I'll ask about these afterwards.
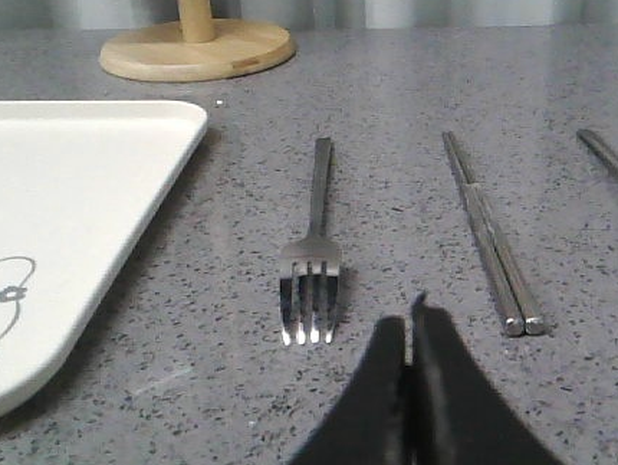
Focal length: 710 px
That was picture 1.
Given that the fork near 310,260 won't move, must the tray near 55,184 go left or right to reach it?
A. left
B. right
B

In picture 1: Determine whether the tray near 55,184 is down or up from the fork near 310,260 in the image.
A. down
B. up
B

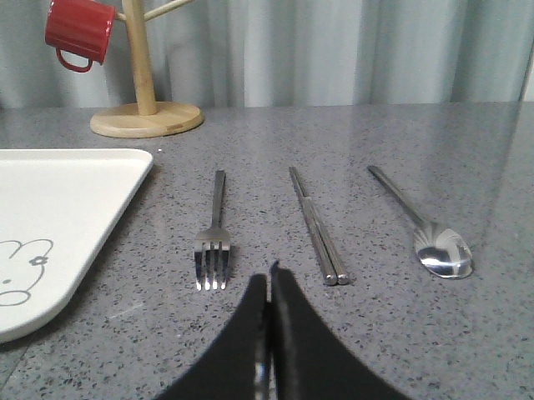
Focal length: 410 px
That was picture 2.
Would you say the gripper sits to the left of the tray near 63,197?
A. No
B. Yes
A

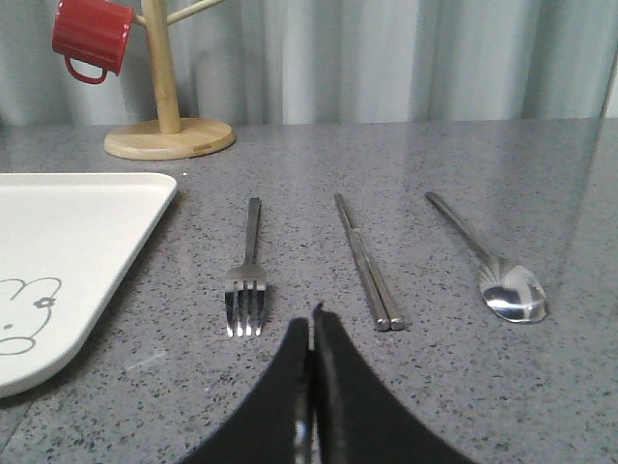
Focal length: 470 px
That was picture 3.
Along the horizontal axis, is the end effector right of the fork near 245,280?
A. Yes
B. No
A

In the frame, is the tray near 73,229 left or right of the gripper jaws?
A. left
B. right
A

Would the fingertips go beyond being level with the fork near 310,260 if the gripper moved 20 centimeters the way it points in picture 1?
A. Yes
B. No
A

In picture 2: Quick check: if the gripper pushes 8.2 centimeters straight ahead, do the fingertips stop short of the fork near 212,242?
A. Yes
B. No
A

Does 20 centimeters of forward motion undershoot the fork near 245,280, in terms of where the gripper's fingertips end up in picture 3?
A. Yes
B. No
B

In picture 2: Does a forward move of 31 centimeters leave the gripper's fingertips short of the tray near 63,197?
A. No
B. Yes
A

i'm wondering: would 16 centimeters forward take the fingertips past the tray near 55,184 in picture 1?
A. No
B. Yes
A

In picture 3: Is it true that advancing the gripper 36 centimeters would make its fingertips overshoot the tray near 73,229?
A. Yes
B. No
A

